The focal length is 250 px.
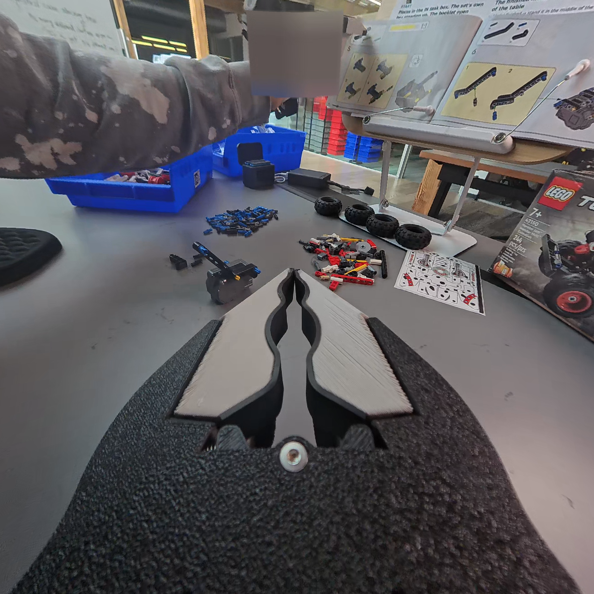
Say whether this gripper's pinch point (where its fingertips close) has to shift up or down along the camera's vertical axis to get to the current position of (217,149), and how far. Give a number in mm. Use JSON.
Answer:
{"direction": "up", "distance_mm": 434}

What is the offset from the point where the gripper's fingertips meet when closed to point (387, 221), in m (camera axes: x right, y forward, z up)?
(0.164, 0.298, 0.122)

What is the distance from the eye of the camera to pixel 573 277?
275 millimetres

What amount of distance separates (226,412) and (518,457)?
22.1 centimetres

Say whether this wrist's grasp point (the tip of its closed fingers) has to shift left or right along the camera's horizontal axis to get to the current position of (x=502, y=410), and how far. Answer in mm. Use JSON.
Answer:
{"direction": "right", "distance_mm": 166}

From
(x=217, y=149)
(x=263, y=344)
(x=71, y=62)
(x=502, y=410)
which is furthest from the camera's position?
(x=217, y=149)

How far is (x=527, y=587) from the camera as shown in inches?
1.46

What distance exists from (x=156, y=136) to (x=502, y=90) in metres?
0.44

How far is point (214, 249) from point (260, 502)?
361 millimetres

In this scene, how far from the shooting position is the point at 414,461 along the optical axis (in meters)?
0.05

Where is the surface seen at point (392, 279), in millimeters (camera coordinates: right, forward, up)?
(130, 341, 23)

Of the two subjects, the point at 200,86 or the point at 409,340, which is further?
the point at 200,86

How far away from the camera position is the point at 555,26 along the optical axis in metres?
0.28

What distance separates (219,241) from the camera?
0.39m

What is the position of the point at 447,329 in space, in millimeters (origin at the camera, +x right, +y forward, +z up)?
(163, 271, -35)

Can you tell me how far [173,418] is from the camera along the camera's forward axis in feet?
0.21

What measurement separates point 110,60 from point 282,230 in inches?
11.18

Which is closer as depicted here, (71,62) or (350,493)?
(350,493)

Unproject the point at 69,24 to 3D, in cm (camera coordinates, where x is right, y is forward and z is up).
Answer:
(-145.1, 158.7, 173.7)

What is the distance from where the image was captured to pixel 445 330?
0.27 m

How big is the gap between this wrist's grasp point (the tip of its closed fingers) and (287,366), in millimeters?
101

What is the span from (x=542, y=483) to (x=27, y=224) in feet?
2.18

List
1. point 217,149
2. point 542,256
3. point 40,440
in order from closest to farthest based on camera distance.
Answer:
1. point 40,440
2. point 542,256
3. point 217,149

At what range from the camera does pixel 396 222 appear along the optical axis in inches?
16.91

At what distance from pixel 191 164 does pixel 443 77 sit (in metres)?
0.44

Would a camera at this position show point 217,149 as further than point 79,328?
Yes

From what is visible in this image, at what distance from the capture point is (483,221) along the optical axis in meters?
2.61
